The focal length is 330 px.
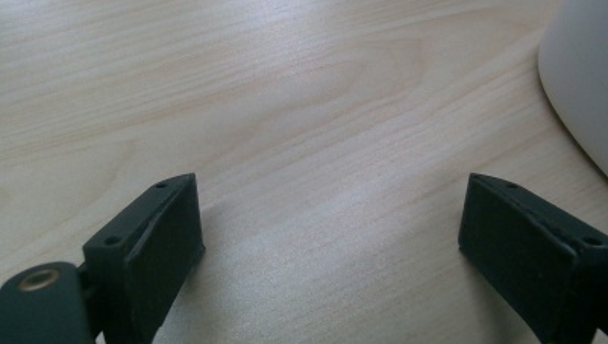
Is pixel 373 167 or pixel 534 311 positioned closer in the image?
pixel 534 311

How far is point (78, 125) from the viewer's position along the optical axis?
136mm

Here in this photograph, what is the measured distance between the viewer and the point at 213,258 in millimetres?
113

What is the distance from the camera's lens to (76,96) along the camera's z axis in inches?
5.55

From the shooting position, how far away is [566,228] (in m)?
0.068

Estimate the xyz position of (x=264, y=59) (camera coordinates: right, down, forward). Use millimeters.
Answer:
(-18, -51, 149)

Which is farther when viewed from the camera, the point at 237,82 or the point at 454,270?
the point at 237,82

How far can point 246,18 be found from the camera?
6.25 inches

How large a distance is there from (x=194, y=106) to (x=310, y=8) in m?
0.076

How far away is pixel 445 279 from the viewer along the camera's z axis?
0.111m

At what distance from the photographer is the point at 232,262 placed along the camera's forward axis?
11.3cm

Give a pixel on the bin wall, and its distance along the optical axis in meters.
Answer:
(587,73), 0.126 meters

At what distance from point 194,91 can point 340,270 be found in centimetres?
9.7

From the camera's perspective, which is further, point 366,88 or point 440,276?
point 366,88

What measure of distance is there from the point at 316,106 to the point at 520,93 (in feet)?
0.297

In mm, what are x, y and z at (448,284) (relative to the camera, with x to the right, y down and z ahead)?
(48, 37, 110)

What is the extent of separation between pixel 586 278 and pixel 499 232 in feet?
0.066

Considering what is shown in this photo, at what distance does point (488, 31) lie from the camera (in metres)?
0.157
